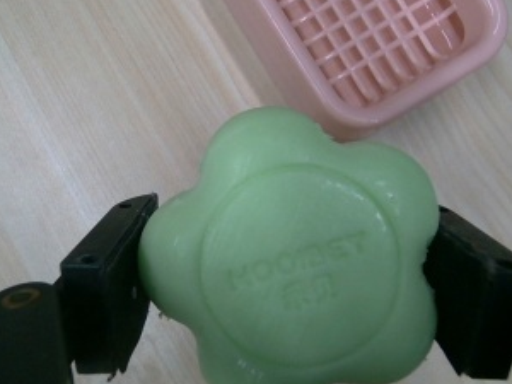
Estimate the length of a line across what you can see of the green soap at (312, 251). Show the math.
Real size ≈ 5.9 cm
Edges: (140, 251), (425, 251)
Size in the image = 425 - 140 = 285 px
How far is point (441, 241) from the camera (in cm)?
7.8
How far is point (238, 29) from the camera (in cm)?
17.3
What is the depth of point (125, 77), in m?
0.17
